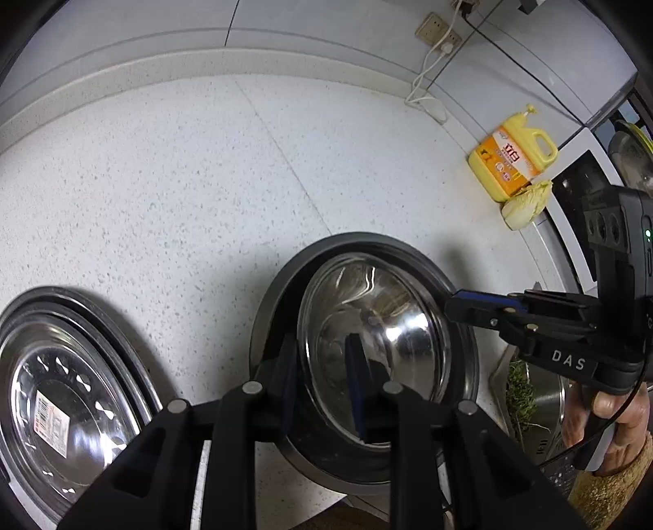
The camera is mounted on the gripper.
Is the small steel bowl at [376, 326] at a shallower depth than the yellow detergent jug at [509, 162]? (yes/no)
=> yes
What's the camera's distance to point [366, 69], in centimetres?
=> approx. 41.3 centimetres
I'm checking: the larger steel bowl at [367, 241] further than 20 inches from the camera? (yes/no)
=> no
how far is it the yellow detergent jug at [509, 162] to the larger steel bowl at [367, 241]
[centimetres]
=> approx. 50.4 centimetres
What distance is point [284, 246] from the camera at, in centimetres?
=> approx. 21.1 centimetres
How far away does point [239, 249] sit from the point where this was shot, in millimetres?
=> approx. 194 millimetres
